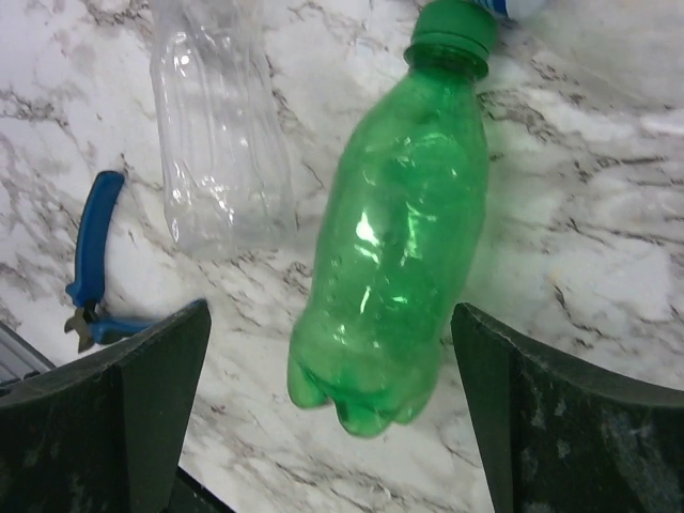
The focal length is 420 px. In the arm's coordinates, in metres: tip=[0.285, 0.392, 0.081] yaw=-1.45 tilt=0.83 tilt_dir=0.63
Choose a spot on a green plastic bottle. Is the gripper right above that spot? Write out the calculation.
Green plastic bottle: pixel (404, 214)
Where the gripper would land: (335, 311)
Gap right in the picture ≈ 0.023 m
Gap up in the picture ≈ 0.035 m
Picture right, in the arm's axes = (cos(yaw), sin(yaw)) = (cos(-1.45), sin(-1.45)) = (0.121, -0.993)
Picture up, in the arm's axes = (-sin(yaw), cos(yaw)) = (0.993, 0.121)
Move = gap right * picture right + gap up * picture up = 0.023 * (0.121, -0.993) + 0.035 * (0.993, 0.121) = (0.038, -0.019) m
Target = tip + move = (0.285, 0.392) + (0.038, -0.019) = (0.323, 0.373) m
Length of the move = sqrt(0.038^2 + (-0.019)^2) = 0.042 m
Lined up (within 0.02 m)? 0.042 >= 0.02, so no
